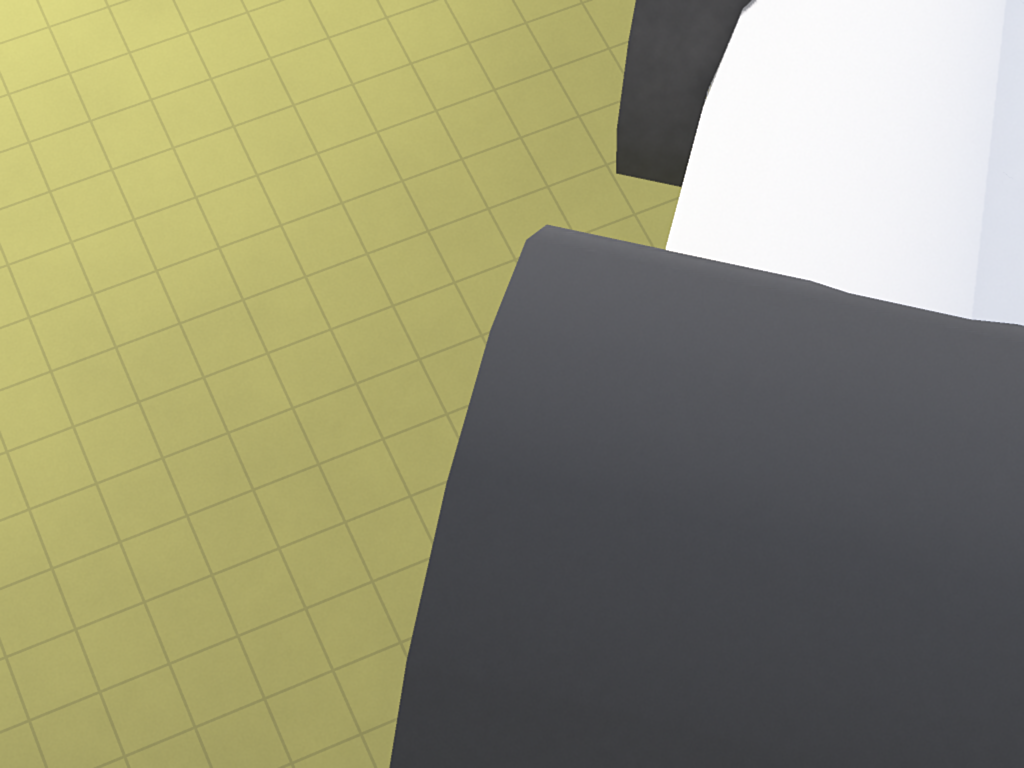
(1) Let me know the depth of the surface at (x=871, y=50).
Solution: 39 cm
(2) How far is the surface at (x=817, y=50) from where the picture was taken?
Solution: 40 cm
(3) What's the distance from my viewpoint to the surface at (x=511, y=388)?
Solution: 31 cm
